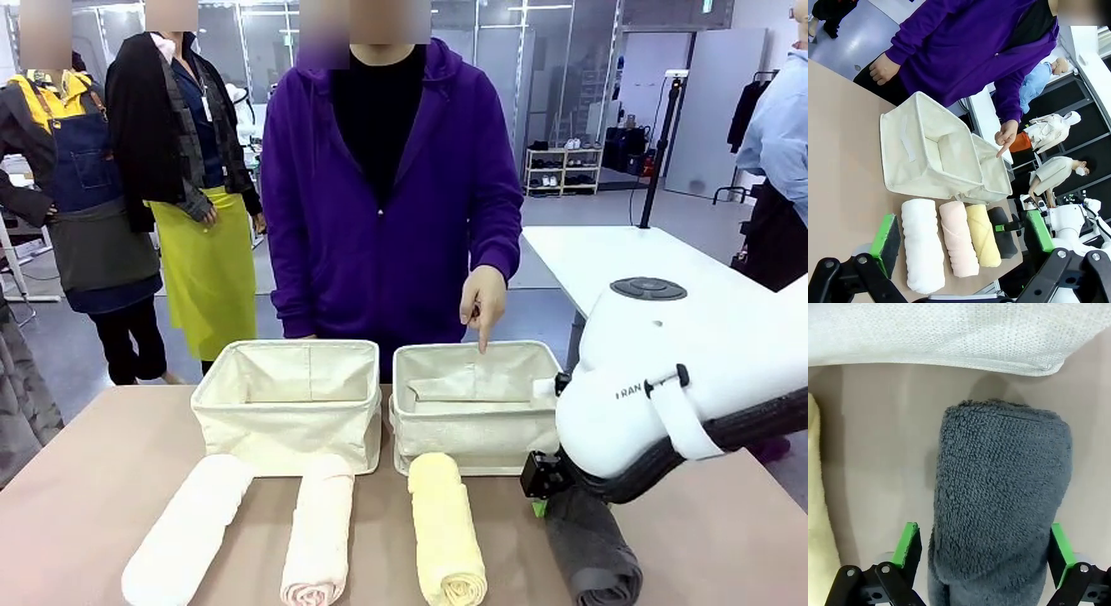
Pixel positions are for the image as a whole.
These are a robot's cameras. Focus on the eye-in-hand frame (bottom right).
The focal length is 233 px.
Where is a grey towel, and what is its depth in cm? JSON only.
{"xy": [1002, 495], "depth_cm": 10.1}
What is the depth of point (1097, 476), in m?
0.18
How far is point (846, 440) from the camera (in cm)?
17.0
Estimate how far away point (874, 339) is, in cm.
8.9
